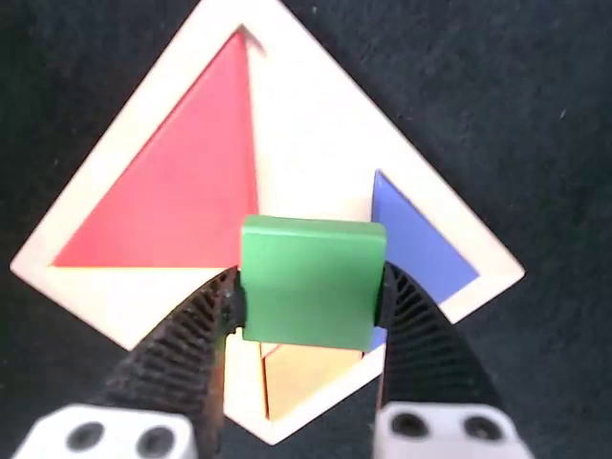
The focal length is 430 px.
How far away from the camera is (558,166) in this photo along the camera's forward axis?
0.132 m

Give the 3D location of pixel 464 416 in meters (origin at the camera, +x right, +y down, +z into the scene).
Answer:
(0.029, 0.035, 0.078)

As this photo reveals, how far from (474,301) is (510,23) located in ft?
0.283

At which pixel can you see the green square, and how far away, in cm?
(312, 281), 11.7 cm

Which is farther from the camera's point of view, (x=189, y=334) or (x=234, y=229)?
(x=234, y=229)

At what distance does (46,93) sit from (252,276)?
80mm

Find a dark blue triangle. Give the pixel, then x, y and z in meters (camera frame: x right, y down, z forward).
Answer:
(417, 239), at (0.037, 0.005, 0.138)

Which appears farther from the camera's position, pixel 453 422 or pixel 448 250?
pixel 448 250

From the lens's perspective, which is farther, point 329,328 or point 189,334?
point 329,328

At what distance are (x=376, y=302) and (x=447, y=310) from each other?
44 millimetres

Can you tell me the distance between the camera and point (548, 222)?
0.140 meters

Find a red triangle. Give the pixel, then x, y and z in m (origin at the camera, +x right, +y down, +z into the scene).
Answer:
[183, 183], at (-0.035, -0.012, 0.131)

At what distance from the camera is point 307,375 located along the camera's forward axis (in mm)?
167

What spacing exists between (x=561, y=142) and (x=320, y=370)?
112 millimetres

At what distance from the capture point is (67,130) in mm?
131

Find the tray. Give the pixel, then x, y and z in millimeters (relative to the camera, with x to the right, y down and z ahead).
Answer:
(306, 134), at (2, -26, 128)

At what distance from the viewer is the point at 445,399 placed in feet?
0.269

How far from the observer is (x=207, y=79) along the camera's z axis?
0.117 m

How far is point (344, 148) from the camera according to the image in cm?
12.9

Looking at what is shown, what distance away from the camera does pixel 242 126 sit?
12.4 cm

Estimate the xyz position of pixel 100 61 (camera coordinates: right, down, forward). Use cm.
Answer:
(-5.6, -4.5, 12.2)
